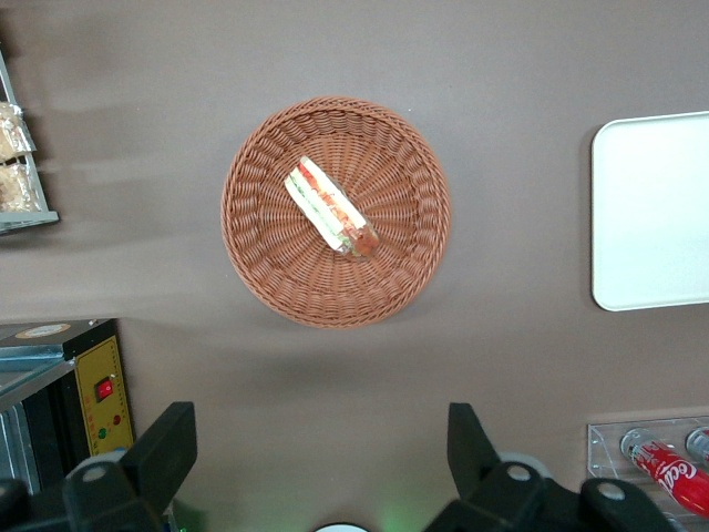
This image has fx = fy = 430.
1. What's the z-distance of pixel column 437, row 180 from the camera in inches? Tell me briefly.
21.2 inches, roughly.
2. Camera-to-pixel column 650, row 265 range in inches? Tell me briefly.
Around 24.1 inches.
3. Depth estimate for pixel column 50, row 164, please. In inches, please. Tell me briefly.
23.3 inches from the camera.
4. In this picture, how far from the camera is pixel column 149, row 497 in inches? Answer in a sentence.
The camera is 4.5 inches from pixel column 149, row 497.
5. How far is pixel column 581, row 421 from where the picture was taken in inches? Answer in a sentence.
I'd estimate 25.7 inches.
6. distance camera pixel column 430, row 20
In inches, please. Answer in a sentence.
The depth is 22.1 inches.
